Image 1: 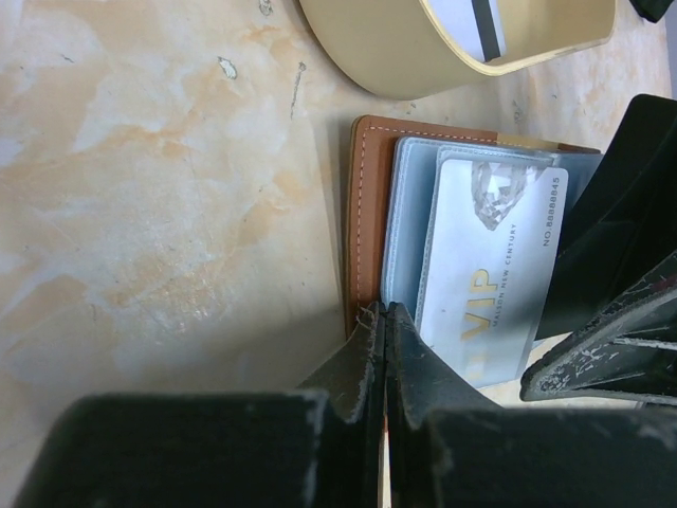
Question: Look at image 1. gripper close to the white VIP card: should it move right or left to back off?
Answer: Left

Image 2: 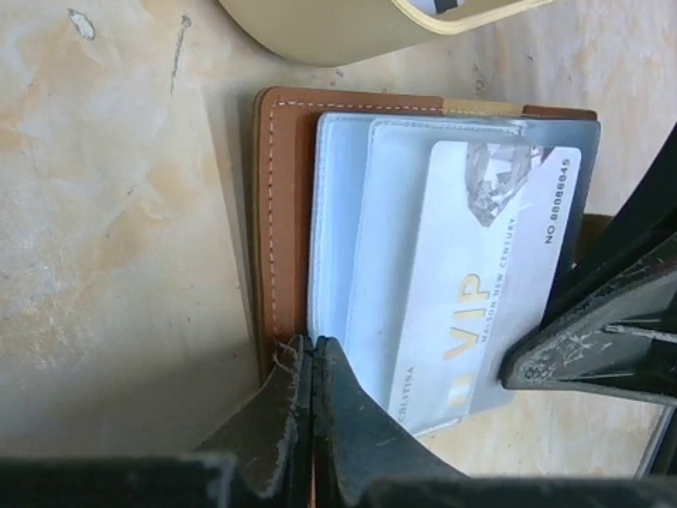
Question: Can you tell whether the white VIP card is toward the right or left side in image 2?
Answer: Right

